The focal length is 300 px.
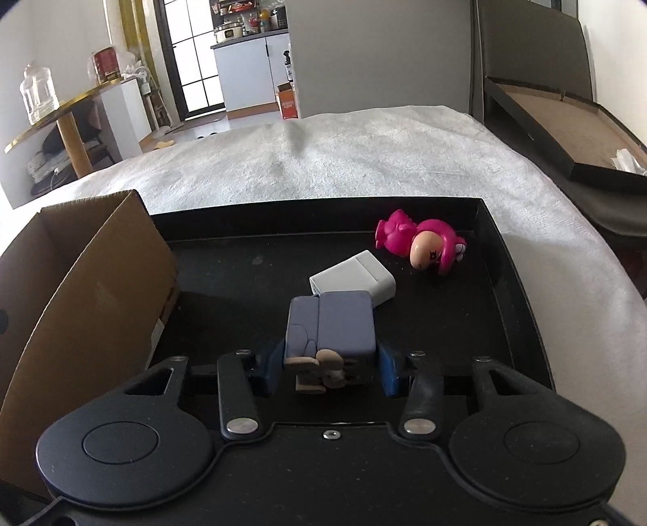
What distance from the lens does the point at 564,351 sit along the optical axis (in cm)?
14.8

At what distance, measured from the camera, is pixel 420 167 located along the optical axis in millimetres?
352

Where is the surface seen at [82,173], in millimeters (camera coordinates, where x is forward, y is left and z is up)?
(819, 961, 349)

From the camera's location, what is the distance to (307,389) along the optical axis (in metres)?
0.139

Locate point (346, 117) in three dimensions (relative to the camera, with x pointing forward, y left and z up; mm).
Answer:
(530, -27, 282)

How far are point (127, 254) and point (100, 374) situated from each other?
0.075 m

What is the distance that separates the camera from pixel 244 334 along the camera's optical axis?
19.3cm

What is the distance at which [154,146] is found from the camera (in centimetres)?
220.6

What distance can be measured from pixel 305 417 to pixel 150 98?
136.25 inches

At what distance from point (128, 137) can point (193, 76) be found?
160.9 centimetres

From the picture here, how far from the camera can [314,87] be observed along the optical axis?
1.308m

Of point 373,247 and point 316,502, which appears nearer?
point 316,502

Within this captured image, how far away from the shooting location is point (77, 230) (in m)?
0.188

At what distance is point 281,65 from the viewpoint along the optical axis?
2.158 meters

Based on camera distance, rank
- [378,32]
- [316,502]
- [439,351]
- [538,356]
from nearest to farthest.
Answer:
[316,502] < [538,356] < [439,351] < [378,32]

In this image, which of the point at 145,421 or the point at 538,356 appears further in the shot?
the point at 538,356

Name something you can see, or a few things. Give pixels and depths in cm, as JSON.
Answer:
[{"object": "black tray", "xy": [507, 283], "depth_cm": 17.6}, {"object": "white box", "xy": [356, 279], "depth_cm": 19.2}]

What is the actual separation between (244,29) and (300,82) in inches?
57.86
